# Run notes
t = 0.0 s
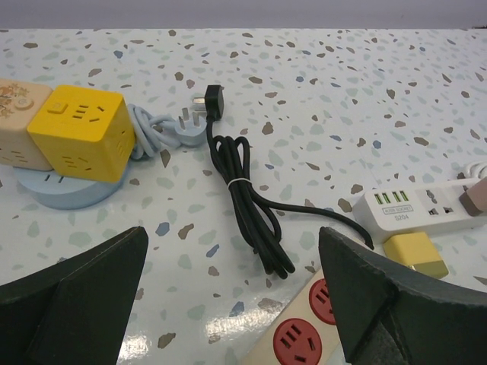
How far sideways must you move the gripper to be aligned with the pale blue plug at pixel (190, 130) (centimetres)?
5.6 cm left.
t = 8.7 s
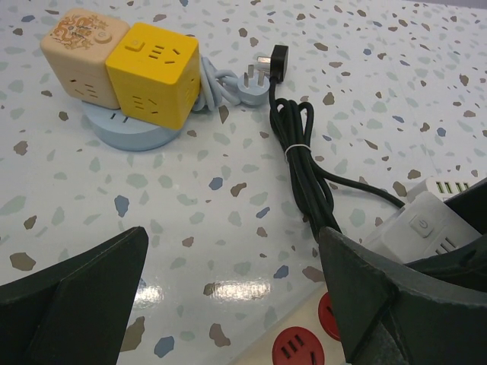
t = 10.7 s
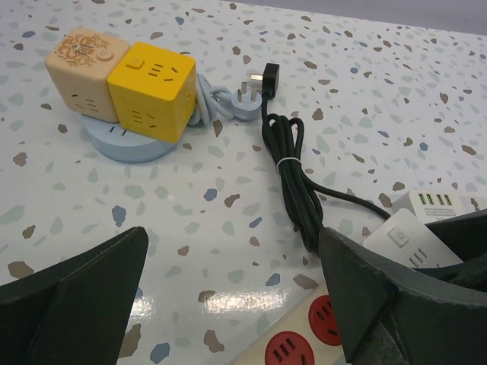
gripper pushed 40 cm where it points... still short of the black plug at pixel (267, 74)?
No.
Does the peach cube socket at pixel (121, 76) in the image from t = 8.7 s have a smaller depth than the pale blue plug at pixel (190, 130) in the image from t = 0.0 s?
Yes.
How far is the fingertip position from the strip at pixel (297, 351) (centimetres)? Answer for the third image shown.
12.4 cm.
